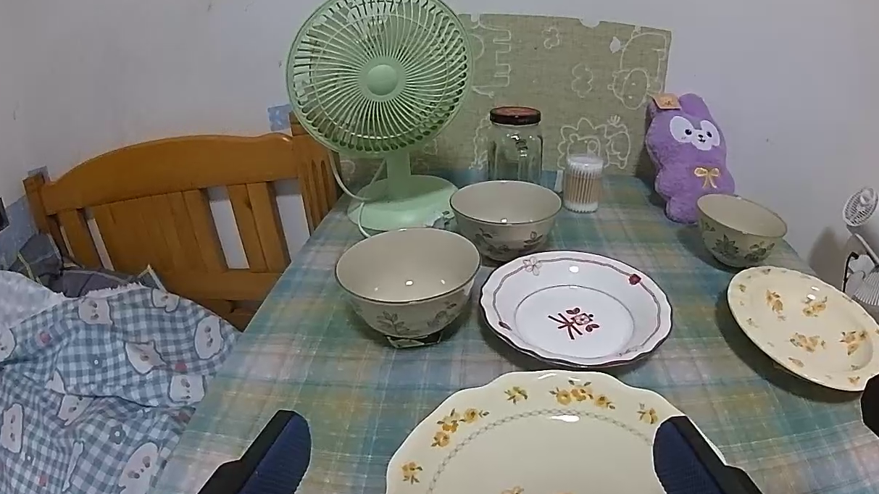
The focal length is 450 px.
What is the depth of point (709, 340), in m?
0.40
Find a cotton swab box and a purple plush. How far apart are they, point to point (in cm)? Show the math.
Cotton swab box: at (583, 183), depth ~ 61.3 cm
Purple plush: at (690, 154), depth ~ 59.1 cm
Gap in the image plane ~ 17.4 cm
Depth gap = 61.3 - 59.1 = 2.2 cm
Total distance = sqrt(gap in the image plane**2 + depth gap**2) = sqrt(17.4**2 + 2.2**2) = 17.5 cm
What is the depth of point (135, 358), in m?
0.64
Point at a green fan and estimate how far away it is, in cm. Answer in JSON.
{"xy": [380, 89], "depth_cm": 44.1}
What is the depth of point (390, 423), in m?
0.32
